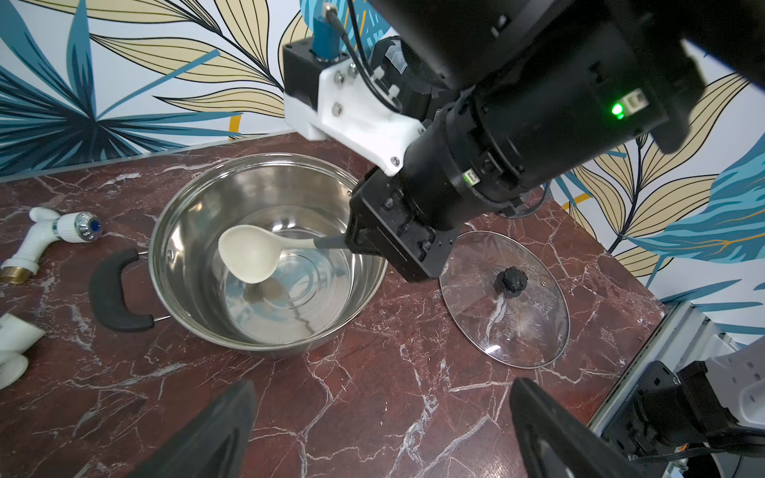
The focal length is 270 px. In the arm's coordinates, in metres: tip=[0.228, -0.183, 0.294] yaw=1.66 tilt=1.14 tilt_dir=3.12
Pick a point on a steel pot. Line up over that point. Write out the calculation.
Steel pot: at (285, 193)
Spot straight below the gripper: (323, 438)
Gap right in the picture ≈ -0.102 m
Gap up in the picture ≈ 0.289 m
Picture right, in the arm's axes = (cos(yaw), sin(yaw)) = (cos(1.66), sin(1.66)) = (-0.089, 0.996)
Picture up, in the arm's axes = (-sin(yaw), cos(yaw)) = (-0.996, -0.089)
Move = gap right * picture right + gap up * picture up = -0.102 * (-0.089, 0.996) + 0.289 * (-0.996, -0.089) = (-0.279, -0.127) m
Goal = tip + move = (0.228, -0.183) + (-0.279, -0.127) = (-0.051, -0.310) m
Distance to move = sqrt((-0.279)^2 + (-0.127)^2) = 0.307 m
Lined up already (within 0.02 m)? 0.307 >= 0.02, so no
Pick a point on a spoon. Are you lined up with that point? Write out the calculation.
Spoon: at (251, 246)
Spot straight below the gripper: (323, 438)
Gap right in the picture ≈ -0.125 m
Gap up in the picture ≈ 0.192 m
Picture right, in the arm's axes = (cos(yaw), sin(yaw)) = (cos(1.66), sin(1.66)) = (-0.089, 0.996)
Picture up, in the arm's axes = (-sin(yaw), cos(yaw)) = (-0.996, -0.089)
Move = gap right * picture right + gap up * picture up = -0.125 * (-0.089, 0.996) + 0.192 * (-0.996, -0.089) = (-0.180, -0.142) m
Goal = tip + move = (0.228, -0.183) + (-0.180, -0.142) = (0.048, -0.325) m
Distance to move = sqrt((-0.180)^2 + (-0.142)^2) = 0.229 m
Lined up (within 0.02 m)? 0.229 >= 0.02, so no
